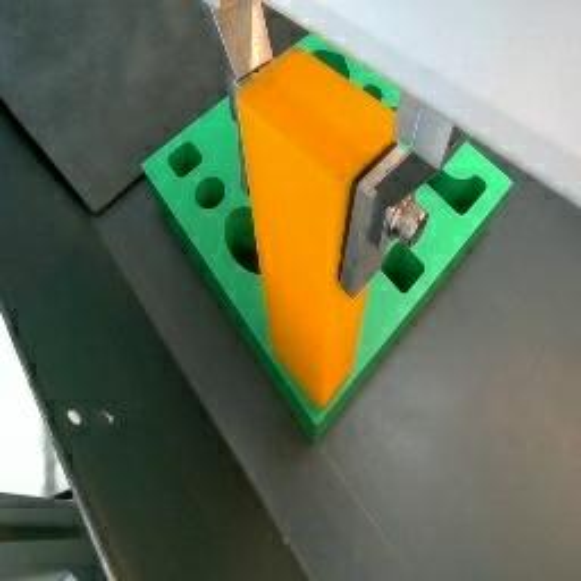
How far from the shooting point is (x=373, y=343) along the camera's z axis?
24.8 cm

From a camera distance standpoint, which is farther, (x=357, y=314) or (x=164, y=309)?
(x=164, y=309)

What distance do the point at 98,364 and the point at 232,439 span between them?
0.114m

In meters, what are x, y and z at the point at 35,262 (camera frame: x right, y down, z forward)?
(-0.150, -0.014, 0.213)

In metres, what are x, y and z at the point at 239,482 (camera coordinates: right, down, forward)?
(-0.031, 0.100, 0.249)

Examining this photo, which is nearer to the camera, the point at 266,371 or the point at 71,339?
the point at 71,339

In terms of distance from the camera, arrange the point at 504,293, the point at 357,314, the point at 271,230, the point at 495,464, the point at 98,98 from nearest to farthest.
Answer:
the point at 271,230, the point at 357,314, the point at 495,464, the point at 504,293, the point at 98,98

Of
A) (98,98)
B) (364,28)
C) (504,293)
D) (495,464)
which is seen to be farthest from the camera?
(98,98)

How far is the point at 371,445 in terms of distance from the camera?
27.0cm

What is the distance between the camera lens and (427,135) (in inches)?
3.61

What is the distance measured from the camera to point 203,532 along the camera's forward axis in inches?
6.87

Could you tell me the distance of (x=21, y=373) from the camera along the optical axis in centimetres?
30.3

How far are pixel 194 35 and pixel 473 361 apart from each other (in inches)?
14.34

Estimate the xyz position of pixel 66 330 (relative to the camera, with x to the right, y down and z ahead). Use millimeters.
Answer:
(-119, 15, 194)

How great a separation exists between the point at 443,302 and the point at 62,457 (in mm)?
288

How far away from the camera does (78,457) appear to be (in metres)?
0.140

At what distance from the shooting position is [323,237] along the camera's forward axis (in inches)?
4.86

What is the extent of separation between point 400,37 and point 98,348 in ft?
0.663

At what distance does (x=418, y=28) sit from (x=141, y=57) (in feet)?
1.190

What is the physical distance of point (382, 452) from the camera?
0.268 m

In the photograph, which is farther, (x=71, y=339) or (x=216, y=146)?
(x=216, y=146)

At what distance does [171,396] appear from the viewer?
0.249 meters

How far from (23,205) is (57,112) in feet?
0.369
